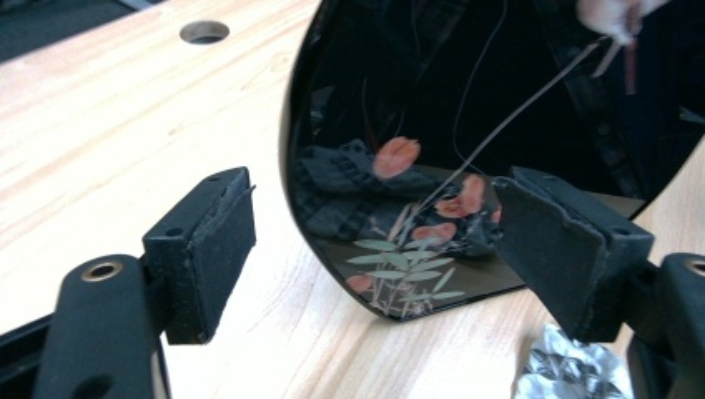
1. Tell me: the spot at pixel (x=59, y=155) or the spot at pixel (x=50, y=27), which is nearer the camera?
the spot at pixel (x=59, y=155)
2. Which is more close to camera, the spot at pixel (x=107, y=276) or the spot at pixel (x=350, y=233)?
the spot at pixel (x=107, y=276)
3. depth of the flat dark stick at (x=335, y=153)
can't see any flat dark stick
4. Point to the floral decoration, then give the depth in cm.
(x=399, y=256), 15.8 cm
